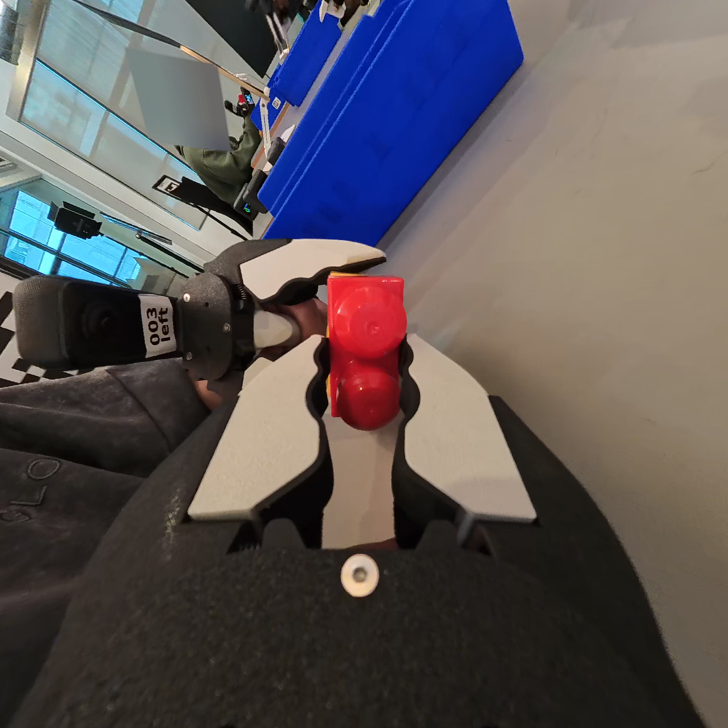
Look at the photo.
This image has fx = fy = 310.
How far away from the viewer does the point at <415, 317> sit (inches)? A rough figure will do.
Answer:
10 inches.
Find how much deeper the point at <105, 265> is than the point at <154, 411> in this image. Report lengths in inches. A rough figure will do.
Answer:
147 inches.
Can you tell how far the point at <467, 42> is from the camera (inches)? A rough figure will do.
Answer:
10 inches.
